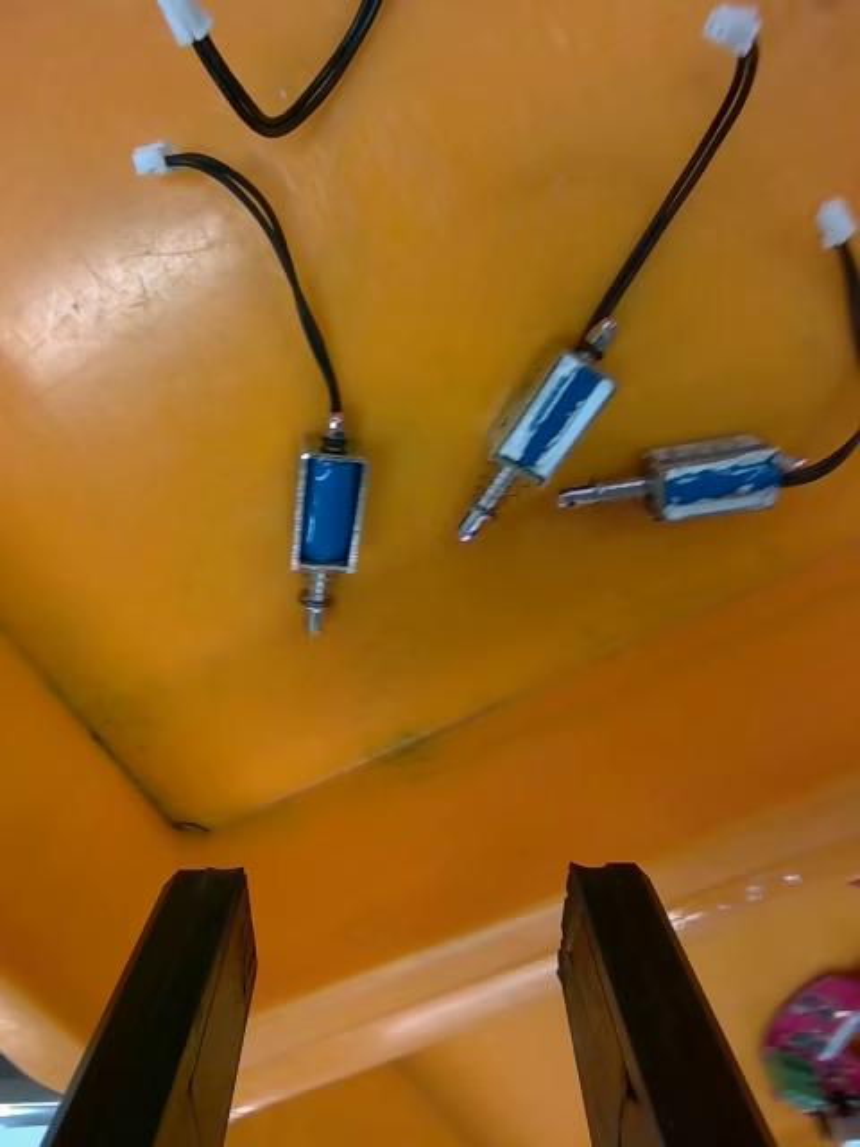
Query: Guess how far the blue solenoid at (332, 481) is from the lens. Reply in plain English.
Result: It's about 163 mm away.
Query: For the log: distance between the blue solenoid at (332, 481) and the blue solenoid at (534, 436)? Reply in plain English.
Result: 48 mm
